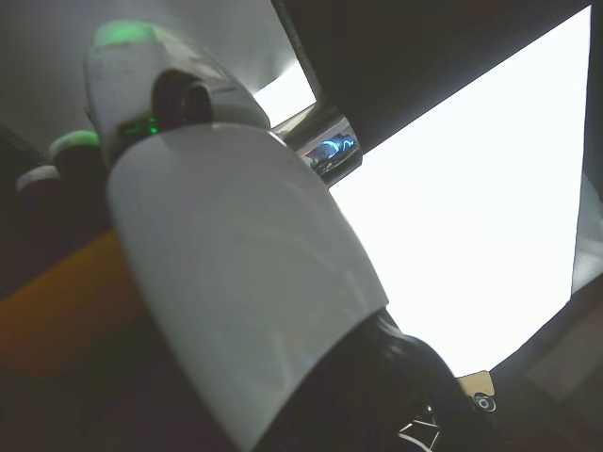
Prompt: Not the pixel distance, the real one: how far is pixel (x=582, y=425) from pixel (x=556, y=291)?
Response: 5.2 ft

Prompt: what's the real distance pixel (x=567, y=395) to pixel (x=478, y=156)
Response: 6.2 ft

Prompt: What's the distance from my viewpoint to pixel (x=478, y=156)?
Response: 1.3 ft

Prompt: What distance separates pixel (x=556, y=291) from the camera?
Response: 1.9 ft

